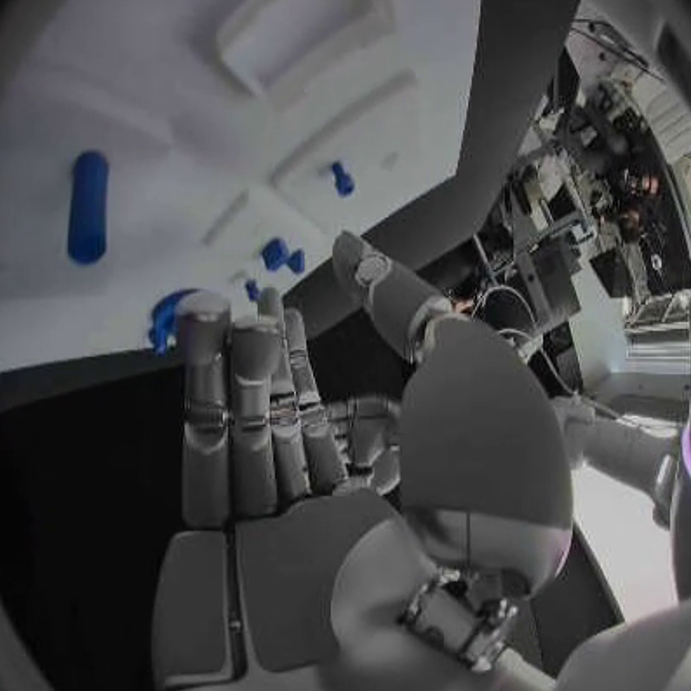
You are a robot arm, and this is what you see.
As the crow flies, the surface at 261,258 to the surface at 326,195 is 8.3 centimetres.
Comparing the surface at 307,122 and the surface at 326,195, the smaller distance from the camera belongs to the surface at 307,122.
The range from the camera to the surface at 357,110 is 12.0 centimetres.
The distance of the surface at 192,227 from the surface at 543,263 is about 158.8 centimetres.
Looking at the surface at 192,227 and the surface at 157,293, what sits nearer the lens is the surface at 192,227.
